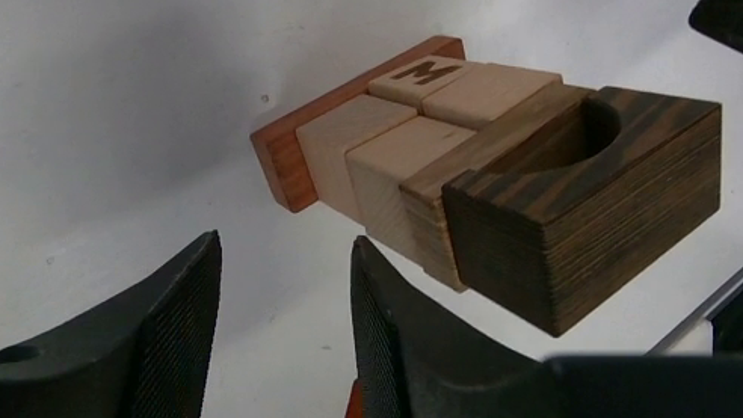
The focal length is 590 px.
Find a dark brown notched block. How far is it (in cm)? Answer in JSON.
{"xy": [561, 221], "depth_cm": 11.3}
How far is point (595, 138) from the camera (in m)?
0.15
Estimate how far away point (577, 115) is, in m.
0.15
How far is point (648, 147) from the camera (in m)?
0.12
